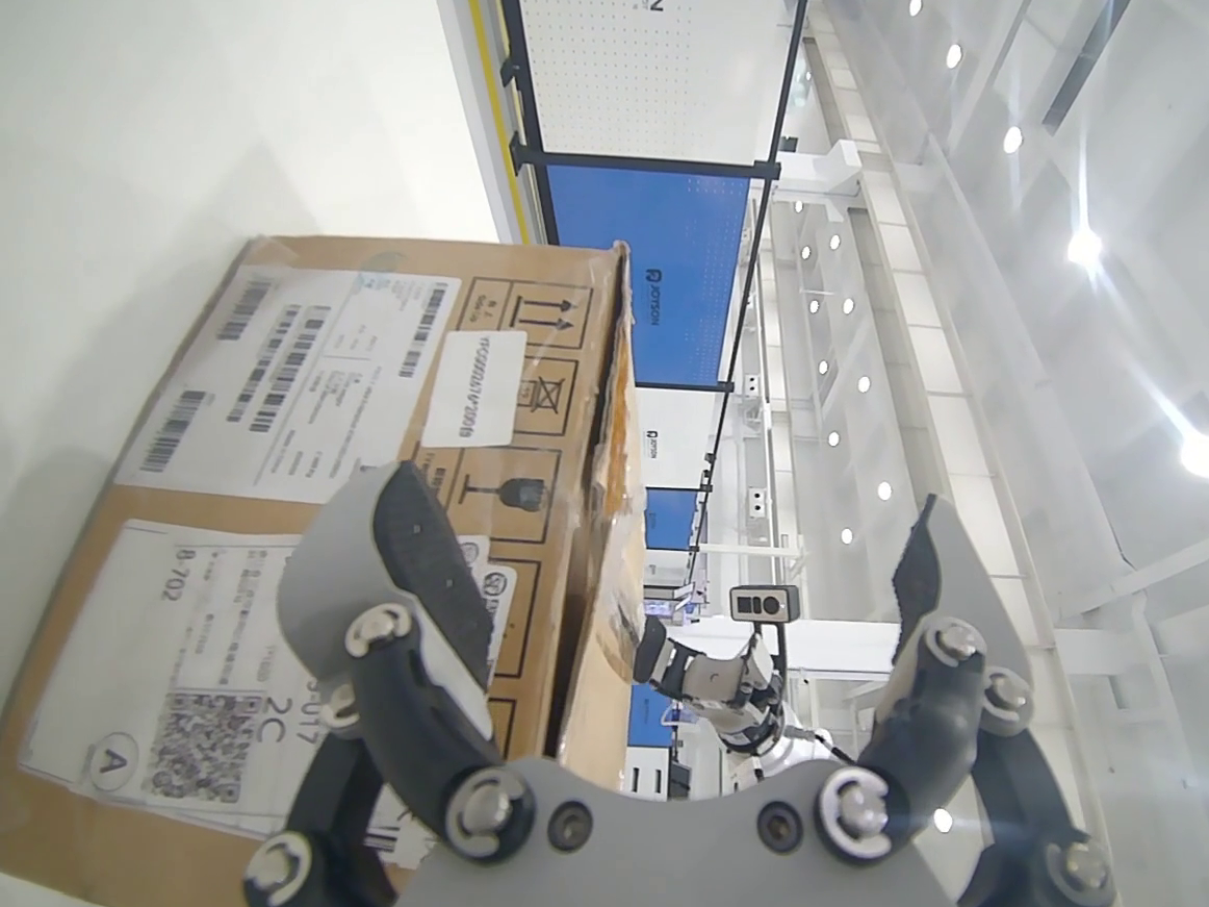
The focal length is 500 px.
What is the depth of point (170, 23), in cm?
15.2
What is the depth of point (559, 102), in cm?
196.0
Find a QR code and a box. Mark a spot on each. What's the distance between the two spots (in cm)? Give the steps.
QR code: at (205, 730), depth ≈ 11.8 cm
Box: at (159, 734), depth ≈ 11.7 cm
Gap in the image plane ≈ 1.3 cm
Depth gap = 11.8 − 11.7 = 0.1 cm
Total distance = √(gap in the image plane² + depth gap²) = √(1.3² + 0.1²) = 1.3 cm
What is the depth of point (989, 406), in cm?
524.9
